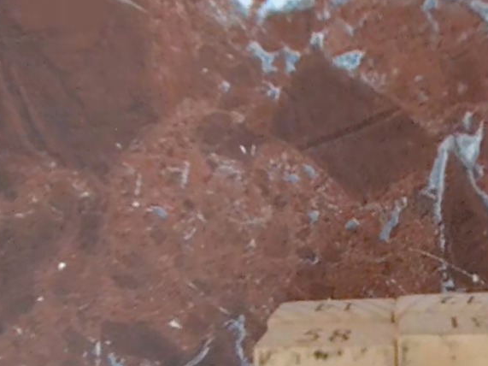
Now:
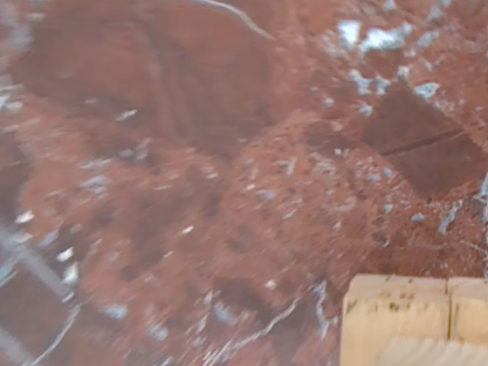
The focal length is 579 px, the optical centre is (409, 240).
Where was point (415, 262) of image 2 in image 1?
[354, 280]
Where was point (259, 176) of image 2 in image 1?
[145, 190]
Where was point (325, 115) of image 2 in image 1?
[222, 103]
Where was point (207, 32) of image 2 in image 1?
[56, 8]
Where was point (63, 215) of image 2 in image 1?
out of view
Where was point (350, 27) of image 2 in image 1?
out of view
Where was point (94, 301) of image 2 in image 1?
out of view
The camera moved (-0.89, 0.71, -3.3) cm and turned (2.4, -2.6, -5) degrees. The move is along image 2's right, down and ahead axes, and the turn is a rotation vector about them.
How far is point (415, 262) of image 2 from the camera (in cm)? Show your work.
In image 1: (354, 280)
Lens distortion: small
Corrected for the turn = (354, 280) rotated by (-2.4, 2.6, 5) degrees = (376, 300)
Shift in x = 376 - 415 = -39 px
Pixels from centre = 376 - 409 = -33 px
Depth = (focal length × move right - pixels from centre × move ahead) / shift = (579 × (-0.89) - (-33) × (-3.3)) / (-39) = (-515.31 - 108.9) / (-39) = -624.21 / (-39) = 16.0 cm
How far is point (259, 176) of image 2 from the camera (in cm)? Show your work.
In image 1: (145, 190)
Lens distortion: small
Corrected for the turn = (145, 190) rotated by (-2.4, 2.6, 5) degrees = (181, 194)
Shift in x = 181 - 259 = -78 px
Pixels from centre = 181 - 409 = -228 px
Depth = (focal length × move right - pixels from centre × move ahead) / shift = (579 × (-0.89) - (-228) × (-3.3)) / (-78) = (-515.31 - 752.4) / (-78) = -1267.71 / (-78) = 16.3 cm
